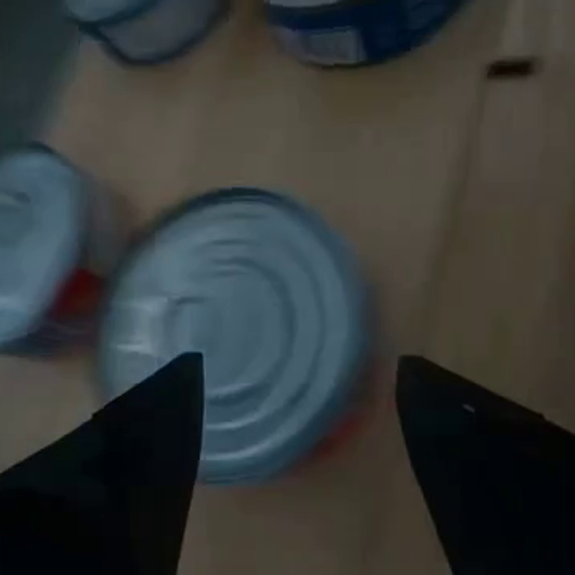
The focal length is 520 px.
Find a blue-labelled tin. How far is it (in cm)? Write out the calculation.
Pixel: (350, 32)
Edge pixels: (273, 33), (435, 33)
Size in pixels = 435 − 273 = 162 px
True size ≈ 5.7 cm
Distance from the camera = focal length × true size ÷ size in pixels = 520 × 5.7 ÷ 162 = 18.3 cm
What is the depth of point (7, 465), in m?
0.208
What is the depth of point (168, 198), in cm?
20.8
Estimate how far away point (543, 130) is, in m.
0.297
